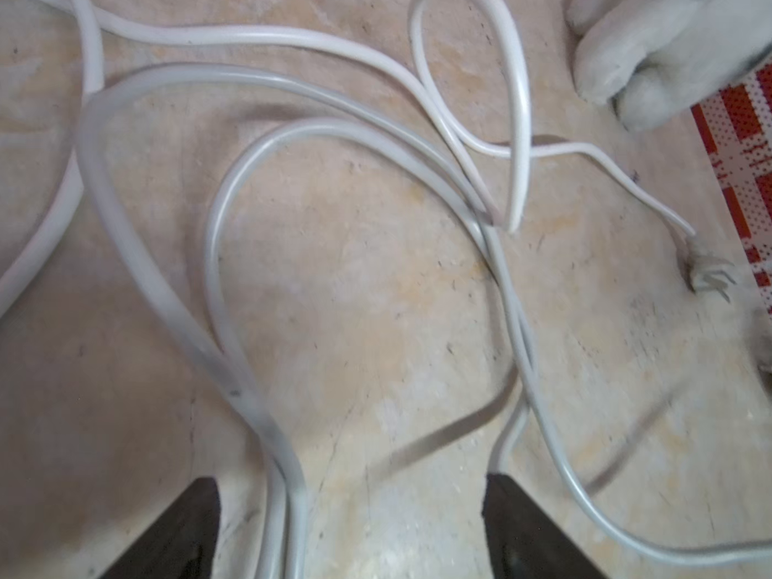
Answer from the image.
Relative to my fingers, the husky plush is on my right.
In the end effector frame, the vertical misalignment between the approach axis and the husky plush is 12.9 cm up.
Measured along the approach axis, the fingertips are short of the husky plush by 28.3 cm.
